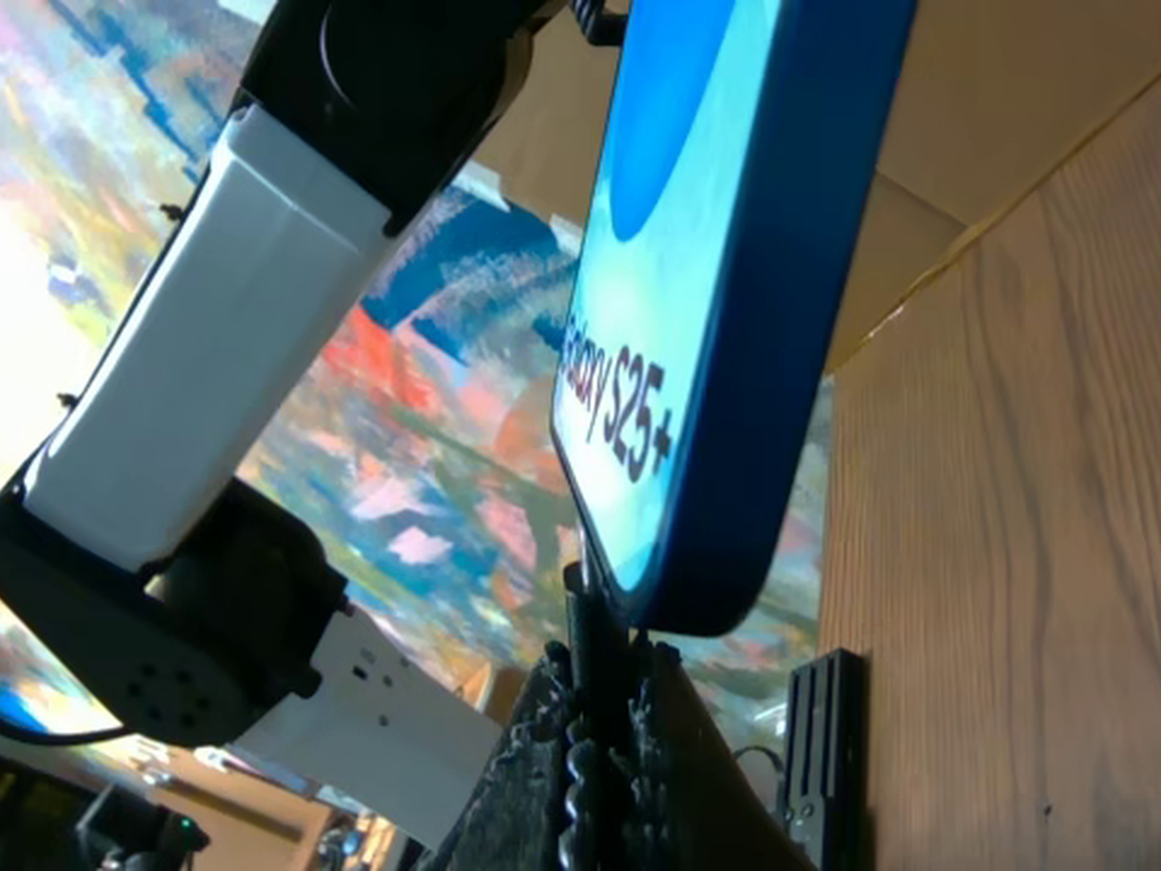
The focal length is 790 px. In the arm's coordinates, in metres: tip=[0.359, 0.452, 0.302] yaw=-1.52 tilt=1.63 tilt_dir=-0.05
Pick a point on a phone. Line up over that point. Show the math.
Phone: pixel (753, 76)
Spot straight below the gripper: right of the picture
Offset right in the picture ≈ 0.064 m, ignoring height (the point only appears left of the landing spot because of the viewpoint)
Offset up in the picture ≈ -0.025 m
Picture right, in the arm's axes = (cos(yaw), sin(yaw)) = (cos(-1.52), sin(-1.52)) = (0.051, -0.999)
Picture up, in the arm's axes = (-sin(yaw), cos(yaw)) = (0.999, 0.051)
Move = offset right * picture right + offset up * picture up = 0.064 * (0.051, -0.999) + (-0.025) * (0.999, 0.051) = (-0.022, -0.065) m
New position = tip + move = (0.359, 0.452) + (-0.022, -0.065) = (0.337, 0.387) m
Distance to move = sqrt((-0.022)^2 + (-0.065)^2) = 0.069 m
Lined up before the move (within 0.02 m)? 0.069 >= 0.02, so no
